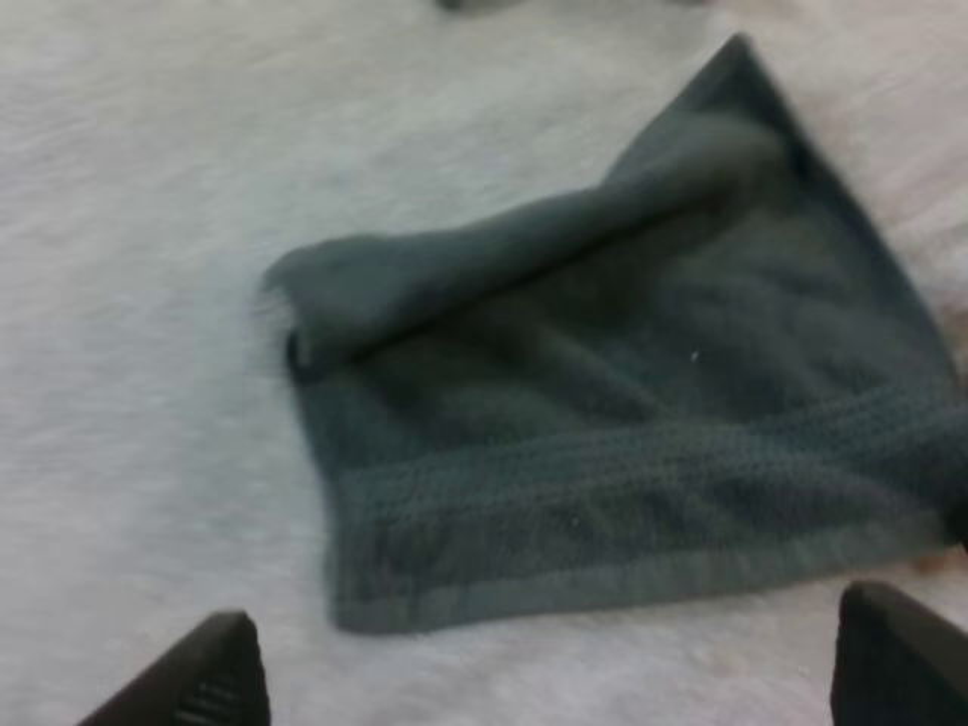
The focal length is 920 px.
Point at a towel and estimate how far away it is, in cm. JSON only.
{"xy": [620, 440], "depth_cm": 35.8}
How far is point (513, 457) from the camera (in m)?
0.349
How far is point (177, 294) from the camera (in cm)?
35.3
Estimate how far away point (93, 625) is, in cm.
29.9
